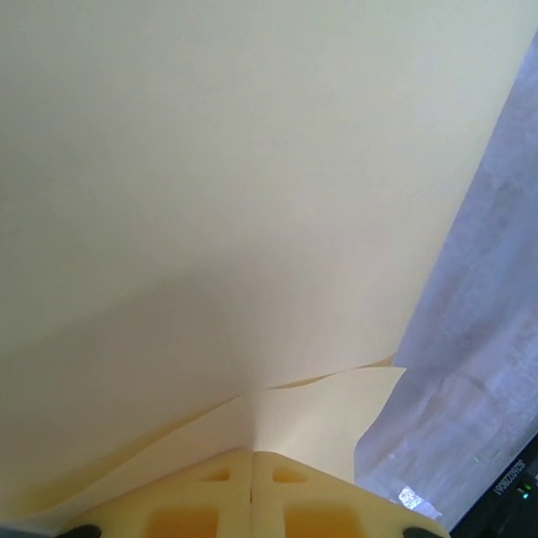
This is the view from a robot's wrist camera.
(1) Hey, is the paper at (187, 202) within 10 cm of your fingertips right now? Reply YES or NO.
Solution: YES
